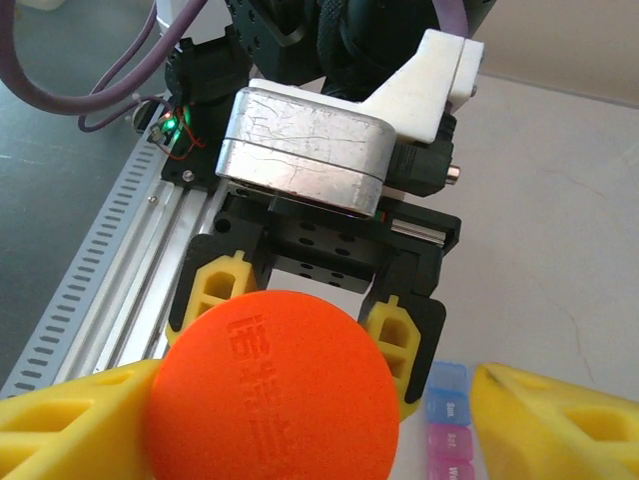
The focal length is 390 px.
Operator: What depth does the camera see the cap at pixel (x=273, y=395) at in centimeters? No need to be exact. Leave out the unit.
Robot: 7
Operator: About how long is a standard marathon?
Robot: About 42 kilometres
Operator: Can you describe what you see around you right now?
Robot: A round orange object with raised markings is in the foreground, with yellow gripper fingers on either side. Behind it is another robotic gripper with black and yellow fingers and a silver metal housing, next to a metal rail. A strip of blue and pink compartments lies on the pale surface below.
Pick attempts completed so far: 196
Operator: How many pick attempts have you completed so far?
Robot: You have completed 196 pick attempts so far.
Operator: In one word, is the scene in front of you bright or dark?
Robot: Bright
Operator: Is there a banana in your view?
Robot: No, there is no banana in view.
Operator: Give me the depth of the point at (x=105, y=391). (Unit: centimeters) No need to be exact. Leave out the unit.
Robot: 7
